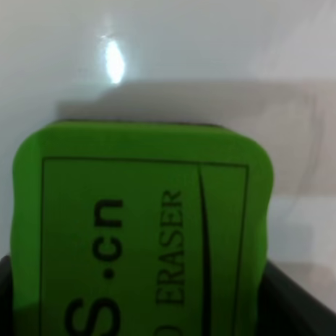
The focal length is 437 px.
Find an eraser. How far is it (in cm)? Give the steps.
Location: (138, 228)
Edges: (12, 228), (266, 228)
Size in pixels = 266 - 12 = 254 px
Physical size ~ 5.1 cm
Distance from the camera = focal length * physical size / size in pixels = 437 * 5.1 / 254 = 8.8 cm
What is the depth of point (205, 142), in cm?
8.6
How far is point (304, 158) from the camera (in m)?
0.113
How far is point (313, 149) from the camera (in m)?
0.112
